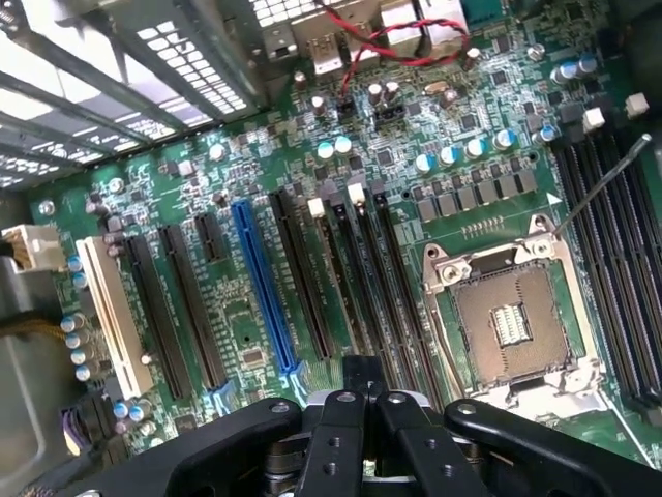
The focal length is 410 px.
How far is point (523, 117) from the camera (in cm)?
20.5
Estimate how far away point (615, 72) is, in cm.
20.2
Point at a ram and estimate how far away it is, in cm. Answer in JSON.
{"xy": [339, 274], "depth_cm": 21.2}
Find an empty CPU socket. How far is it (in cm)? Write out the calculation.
Position in the image: (513, 322)
Edge pixels: (490, 247), (535, 415)
Apparent size = sqrt((535 - 490)^2 + (415 - 247)^2) = 174 px
Physical size ≈ 8.7 cm
Depth = focal length * physical size / apparent size = 410 * 8.7 / 174 = 20.5 cm
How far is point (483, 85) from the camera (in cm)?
20.6
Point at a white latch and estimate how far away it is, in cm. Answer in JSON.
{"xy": [318, 207], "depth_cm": 19.5}
